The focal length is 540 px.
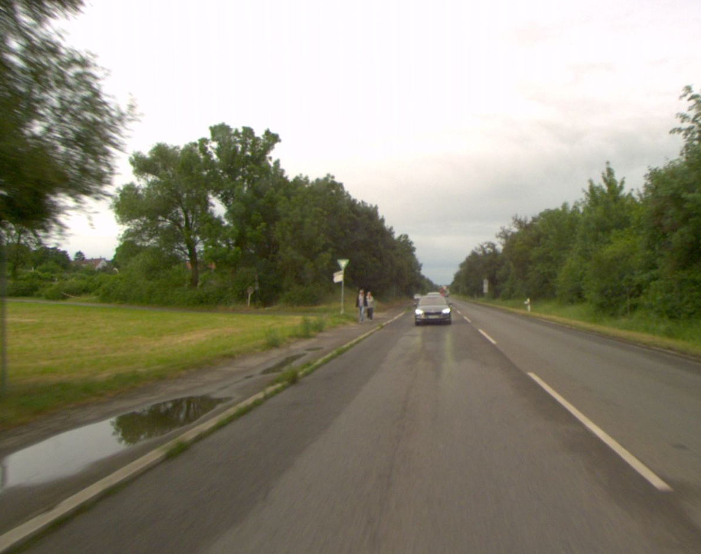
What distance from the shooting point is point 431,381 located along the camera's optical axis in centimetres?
988

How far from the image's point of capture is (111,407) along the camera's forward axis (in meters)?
8.53

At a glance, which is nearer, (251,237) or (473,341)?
(473,341)

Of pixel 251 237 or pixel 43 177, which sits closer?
pixel 43 177

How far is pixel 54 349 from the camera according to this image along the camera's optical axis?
63.5ft

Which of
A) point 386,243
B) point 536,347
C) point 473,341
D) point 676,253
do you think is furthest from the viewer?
point 386,243

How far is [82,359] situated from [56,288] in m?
50.5

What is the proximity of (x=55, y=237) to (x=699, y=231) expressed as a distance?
18.4m

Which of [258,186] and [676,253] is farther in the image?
[258,186]

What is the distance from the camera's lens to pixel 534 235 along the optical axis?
50073mm

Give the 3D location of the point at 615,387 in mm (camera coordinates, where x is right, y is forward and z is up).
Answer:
(4691, 8749, -1933)

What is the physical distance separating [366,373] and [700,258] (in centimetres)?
1598

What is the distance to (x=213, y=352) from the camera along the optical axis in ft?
50.1

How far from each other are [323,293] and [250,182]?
14.1 meters

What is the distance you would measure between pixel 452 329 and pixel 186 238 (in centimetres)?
3623

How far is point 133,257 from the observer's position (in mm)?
51268

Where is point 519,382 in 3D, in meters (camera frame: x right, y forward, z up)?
(3.13, 9.32, -1.91)

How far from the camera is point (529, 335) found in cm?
1965

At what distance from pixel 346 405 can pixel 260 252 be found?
42.8m

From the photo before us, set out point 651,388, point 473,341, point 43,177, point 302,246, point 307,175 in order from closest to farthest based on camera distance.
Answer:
point 43,177, point 651,388, point 473,341, point 302,246, point 307,175

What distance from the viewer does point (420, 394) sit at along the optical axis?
28.4ft

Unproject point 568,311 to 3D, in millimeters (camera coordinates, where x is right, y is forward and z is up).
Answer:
(14056, 32328, -2195)

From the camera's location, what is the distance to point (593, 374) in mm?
10000
